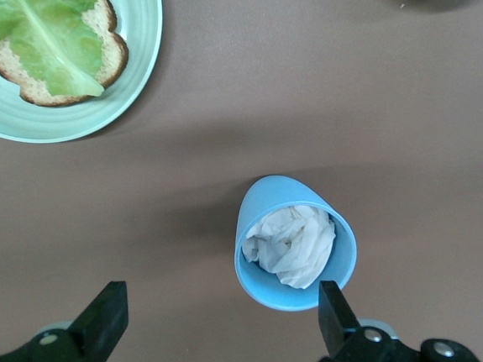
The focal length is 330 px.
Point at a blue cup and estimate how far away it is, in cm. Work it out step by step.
Pixel: (274, 192)
Edges: (247, 292), (327, 203)
Apparent span = sqrt((327 - 247)^2 + (292 - 203)^2) = 120 px
Physical span ≈ 7.8 cm
Depth = focal length * physical span / apparent span = 330 * 7.8 / 120 = 21.4 cm
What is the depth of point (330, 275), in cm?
22.8
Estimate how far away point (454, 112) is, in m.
0.299
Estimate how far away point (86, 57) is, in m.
0.234
